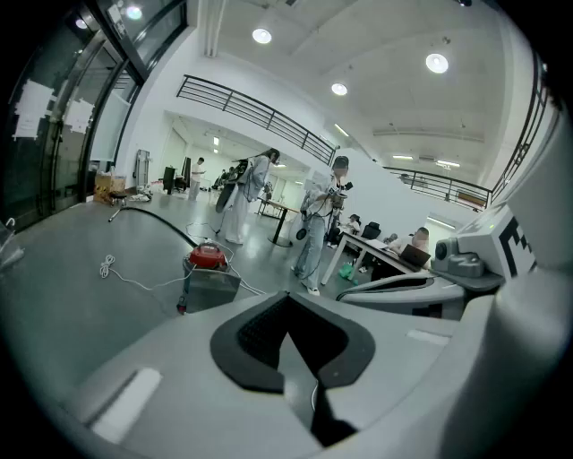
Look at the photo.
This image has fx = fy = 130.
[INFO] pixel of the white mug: Not in frame
[INFO] pixel of the vacuum cleaner: 207,274
[INFO] the spot at 282,246 → the spot at 389,259 length: 1.81 m
